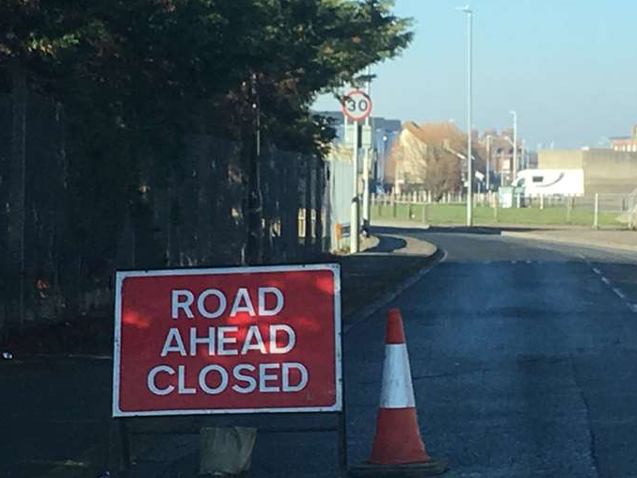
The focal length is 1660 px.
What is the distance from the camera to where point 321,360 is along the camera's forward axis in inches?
387

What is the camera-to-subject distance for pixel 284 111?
3342 cm

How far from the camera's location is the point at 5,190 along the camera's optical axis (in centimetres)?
1658

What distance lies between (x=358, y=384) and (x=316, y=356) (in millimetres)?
4900

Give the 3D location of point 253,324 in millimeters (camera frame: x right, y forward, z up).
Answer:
(-381, 9897, -503)

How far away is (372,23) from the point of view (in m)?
38.9

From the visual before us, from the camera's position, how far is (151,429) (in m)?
9.89

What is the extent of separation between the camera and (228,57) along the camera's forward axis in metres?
19.9

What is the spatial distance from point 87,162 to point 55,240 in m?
1.17

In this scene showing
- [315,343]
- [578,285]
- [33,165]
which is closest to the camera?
[315,343]

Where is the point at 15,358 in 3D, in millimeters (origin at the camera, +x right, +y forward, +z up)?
(-2772, 15548, -1089)

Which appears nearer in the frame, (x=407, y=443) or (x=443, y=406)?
(x=407, y=443)

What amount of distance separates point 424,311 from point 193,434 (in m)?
12.1

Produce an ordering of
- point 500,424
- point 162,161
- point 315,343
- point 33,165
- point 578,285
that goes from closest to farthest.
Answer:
point 315,343 < point 500,424 < point 33,165 < point 162,161 < point 578,285

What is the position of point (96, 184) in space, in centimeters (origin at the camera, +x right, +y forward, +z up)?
(-254, 1931, 63)

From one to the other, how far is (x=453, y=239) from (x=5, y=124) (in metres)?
38.5

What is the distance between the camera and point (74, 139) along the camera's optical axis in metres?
18.8

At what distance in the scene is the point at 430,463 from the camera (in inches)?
402

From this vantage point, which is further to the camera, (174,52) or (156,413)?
(174,52)

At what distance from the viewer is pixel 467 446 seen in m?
11.2

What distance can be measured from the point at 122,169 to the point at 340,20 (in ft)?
57.2

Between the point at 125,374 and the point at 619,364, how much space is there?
7347mm

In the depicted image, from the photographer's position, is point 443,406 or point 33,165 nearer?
point 443,406
